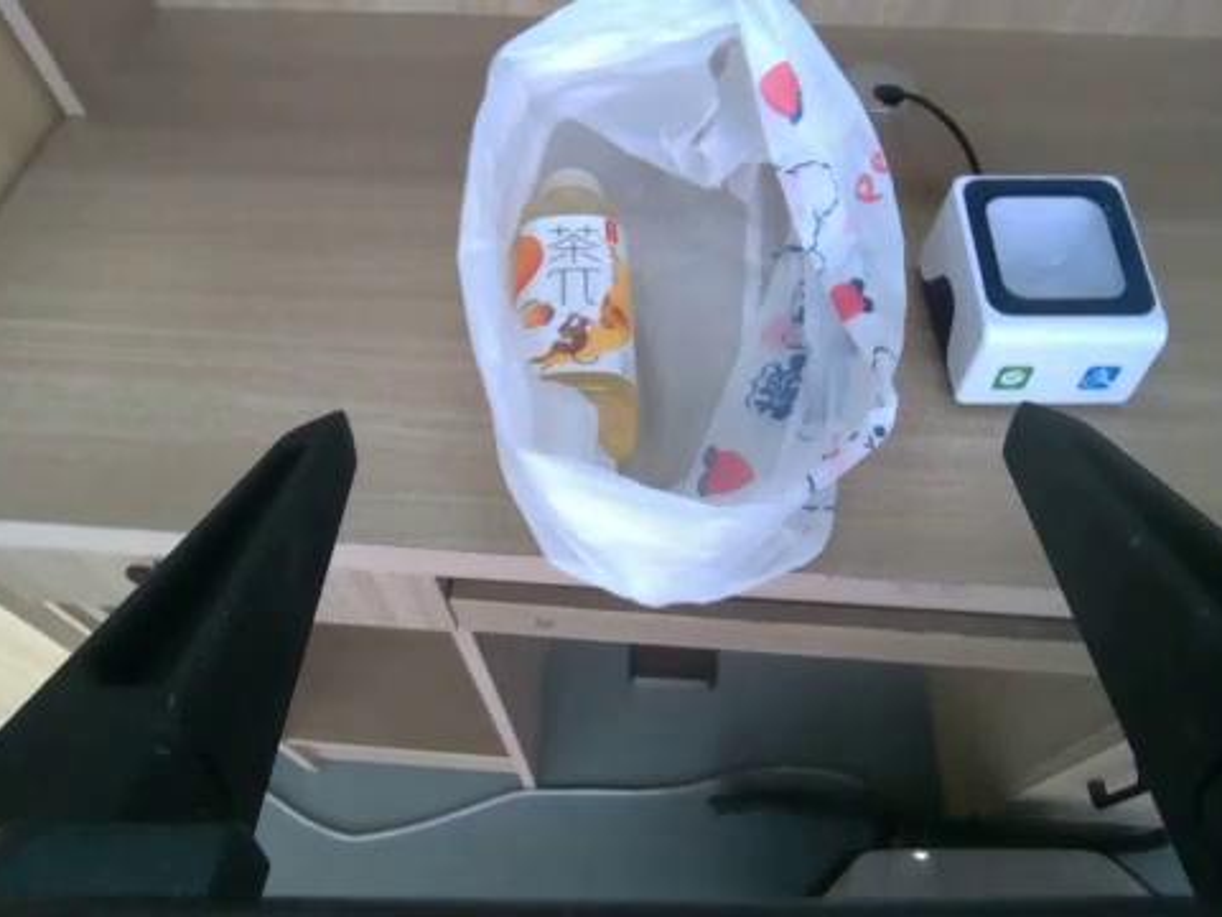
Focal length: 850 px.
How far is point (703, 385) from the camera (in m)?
0.458
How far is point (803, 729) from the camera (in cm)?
107.0
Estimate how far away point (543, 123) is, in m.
0.493
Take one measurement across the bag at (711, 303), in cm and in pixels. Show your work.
Real span ≈ 21.2 cm
Edges: (467, 303), (905, 303)
Span in the image = 905 - 467 = 438 px
